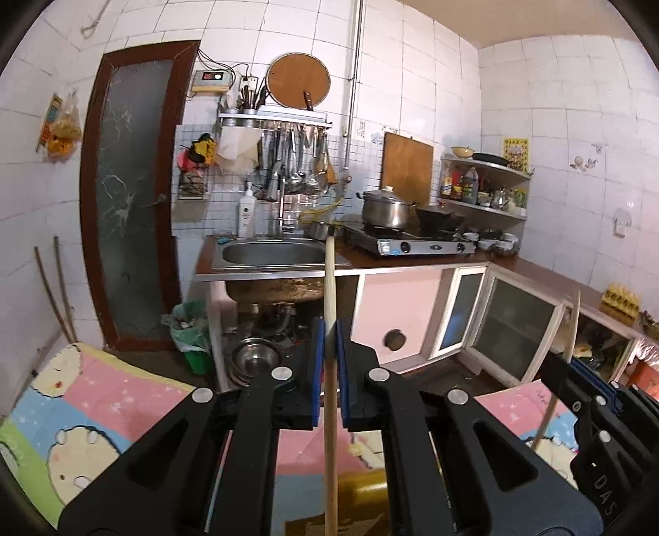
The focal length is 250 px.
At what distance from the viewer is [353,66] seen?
1.210 meters

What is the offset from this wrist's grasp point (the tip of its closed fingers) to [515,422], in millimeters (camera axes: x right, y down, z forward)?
(283, 208, 118)

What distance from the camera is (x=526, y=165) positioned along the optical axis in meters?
1.427

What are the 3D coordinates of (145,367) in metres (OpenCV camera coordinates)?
(-1.093, 0.621, 1.125)

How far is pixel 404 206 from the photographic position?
1175 millimetres

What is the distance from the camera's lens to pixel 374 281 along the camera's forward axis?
3.550 feet

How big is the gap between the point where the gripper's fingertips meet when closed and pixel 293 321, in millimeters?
1273

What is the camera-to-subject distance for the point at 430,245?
3.872ft

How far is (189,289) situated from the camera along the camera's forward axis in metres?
1.288

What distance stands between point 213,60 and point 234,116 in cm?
41.8

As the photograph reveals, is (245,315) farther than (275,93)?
Yes

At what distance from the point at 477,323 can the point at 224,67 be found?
210.5cm

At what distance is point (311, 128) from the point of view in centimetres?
124.7

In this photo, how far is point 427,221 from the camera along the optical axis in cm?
137.0

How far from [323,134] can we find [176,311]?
4.001 feet

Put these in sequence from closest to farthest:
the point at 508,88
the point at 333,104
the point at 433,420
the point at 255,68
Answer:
the point at 433,420, the point at 255,68, the point at 333,104, the point at 508,88

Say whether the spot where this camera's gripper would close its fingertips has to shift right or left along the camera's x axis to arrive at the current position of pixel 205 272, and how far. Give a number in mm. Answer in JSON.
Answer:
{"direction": "left", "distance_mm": 405}

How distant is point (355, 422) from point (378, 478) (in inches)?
8.17

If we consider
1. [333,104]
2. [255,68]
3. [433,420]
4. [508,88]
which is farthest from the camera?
[508,88]

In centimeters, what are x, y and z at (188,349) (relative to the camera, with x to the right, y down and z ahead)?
(-61.9, 38.1, 95.0)

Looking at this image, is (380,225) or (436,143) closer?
(380,225)

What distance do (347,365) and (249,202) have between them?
4.116 feet

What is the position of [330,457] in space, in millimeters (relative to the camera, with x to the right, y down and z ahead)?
(1, 85, 87)

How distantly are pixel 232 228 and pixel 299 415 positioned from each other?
52.78 inches

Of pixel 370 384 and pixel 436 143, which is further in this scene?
pixel 436 143

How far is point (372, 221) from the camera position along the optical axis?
1206 millimetres

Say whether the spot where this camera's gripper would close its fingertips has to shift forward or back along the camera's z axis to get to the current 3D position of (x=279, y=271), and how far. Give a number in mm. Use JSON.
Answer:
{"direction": "forward", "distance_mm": 710}
